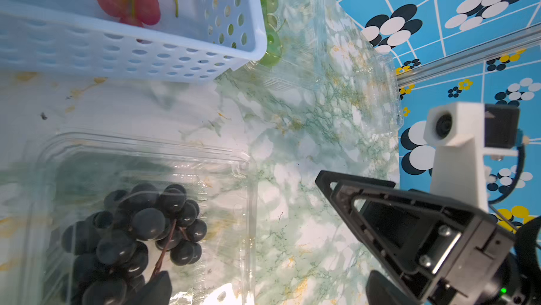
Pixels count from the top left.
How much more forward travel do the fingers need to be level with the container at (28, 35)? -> Something like 0.050 m.
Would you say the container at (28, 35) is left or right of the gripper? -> I'm going with left.
